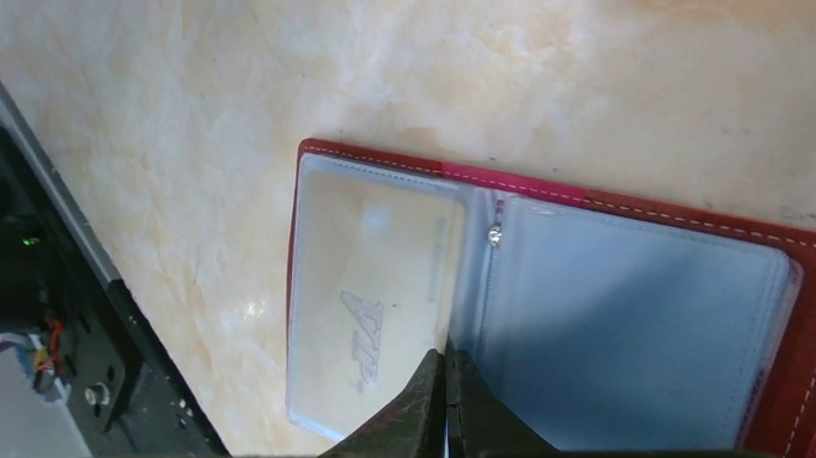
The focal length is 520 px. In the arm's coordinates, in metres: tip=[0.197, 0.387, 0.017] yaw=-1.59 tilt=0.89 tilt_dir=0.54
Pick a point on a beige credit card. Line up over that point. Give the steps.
Beige credit card: at (377, 231)
Going straight down, the gripper lands at: (460, 355)
Error right in the picture ≈ -0.030 m
Error up in the picture ≈ 0.035 m
Picture right, in the arm's axes = (cos(yaw), sin(yaw)) = (cos(-1.59), sin(-1.59)) = (-0.019, -1.000)
Picture up, in the arm's axes = (-sin(yaw), cos(yaw)) = (1.000, -0.019)
Move = error right × picture right + error up × picture up = -0.030 × (-0.019, -1.000) + 0.035 × (1.000, -0.019) = (0.036, 0.029) m
New position = tip + move = (0.197, 0.387) + (0.036, 0.029) = (0.233, 0.416) m
Length of the move = √(0.036² + 0.029²) = 0.046 m
Lined up to begin with (within 0.02 m)? 0.046 ≥ 0.02, so no
